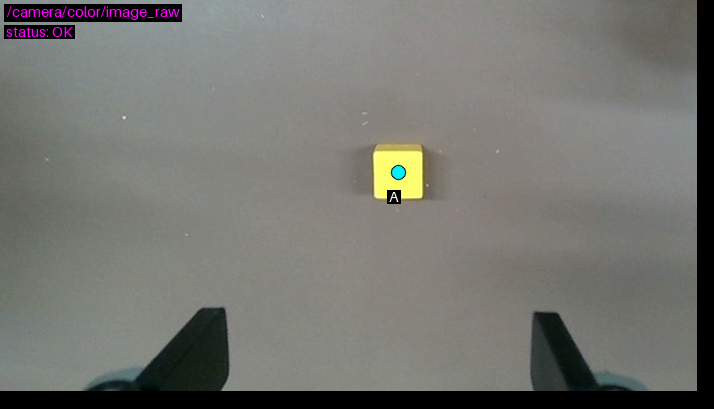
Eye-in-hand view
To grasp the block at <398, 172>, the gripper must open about 5.1 centimetres.
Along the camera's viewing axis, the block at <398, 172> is 52.4 centimetres out.
